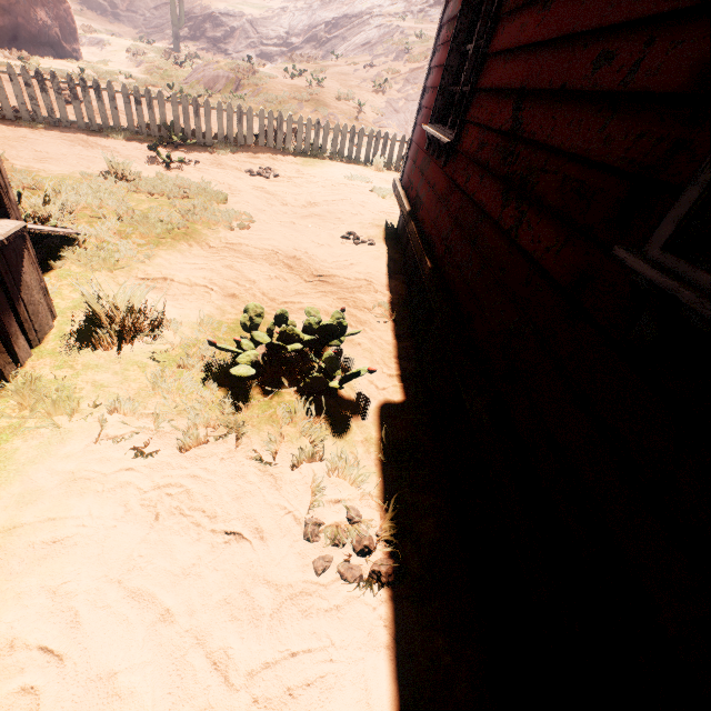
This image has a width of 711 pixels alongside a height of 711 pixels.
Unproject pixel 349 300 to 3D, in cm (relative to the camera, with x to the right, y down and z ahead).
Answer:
(-7, -66, 428)

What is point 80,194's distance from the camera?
190 inches

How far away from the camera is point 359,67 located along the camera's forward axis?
19266mm

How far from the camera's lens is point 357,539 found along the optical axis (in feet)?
6.61

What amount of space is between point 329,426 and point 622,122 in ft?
7.41

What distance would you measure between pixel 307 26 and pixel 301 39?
75.3 inches

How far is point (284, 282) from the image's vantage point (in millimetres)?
4359

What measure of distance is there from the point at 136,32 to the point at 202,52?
29.8 feet

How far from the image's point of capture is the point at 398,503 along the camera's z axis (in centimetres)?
229

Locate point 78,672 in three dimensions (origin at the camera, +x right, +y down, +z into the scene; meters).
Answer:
(-1.12, 1.28, 1.43)

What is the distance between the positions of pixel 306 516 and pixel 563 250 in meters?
1.90

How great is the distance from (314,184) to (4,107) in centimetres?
675

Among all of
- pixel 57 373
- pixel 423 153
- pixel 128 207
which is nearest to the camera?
pixel 57 373

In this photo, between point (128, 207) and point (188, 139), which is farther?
point (188, 139)

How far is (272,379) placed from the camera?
296cm

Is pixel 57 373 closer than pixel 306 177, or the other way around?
pixel 57 373

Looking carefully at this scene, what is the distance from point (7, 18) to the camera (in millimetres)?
16641

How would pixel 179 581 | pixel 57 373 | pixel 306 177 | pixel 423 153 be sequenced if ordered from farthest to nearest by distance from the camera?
1. pixel 306 177
2. pixel 423 153
3. pixel 57 373
4. pixel 179 581

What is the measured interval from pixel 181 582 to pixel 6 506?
1018mm

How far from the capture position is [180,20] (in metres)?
29.2

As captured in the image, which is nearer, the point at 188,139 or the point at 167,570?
the point at 167,570

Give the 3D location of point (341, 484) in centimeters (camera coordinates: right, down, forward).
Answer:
(-9, 84, 231)

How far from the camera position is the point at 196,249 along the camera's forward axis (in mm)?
4543
